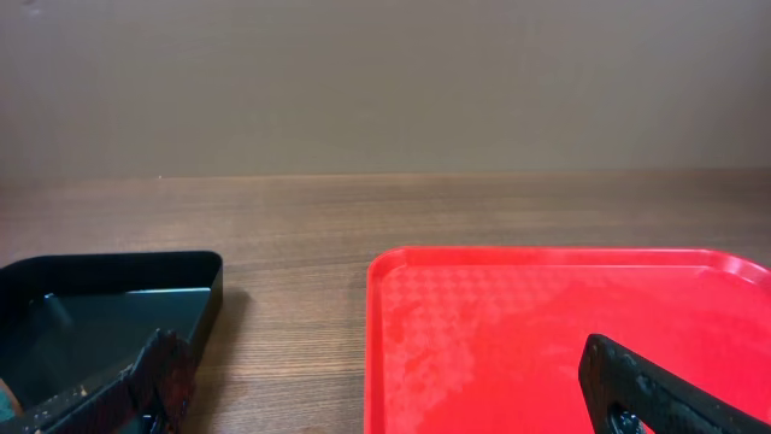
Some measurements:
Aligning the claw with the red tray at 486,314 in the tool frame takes 90 mm right and 158 mm down.
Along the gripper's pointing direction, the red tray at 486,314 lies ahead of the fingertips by 206 mm.
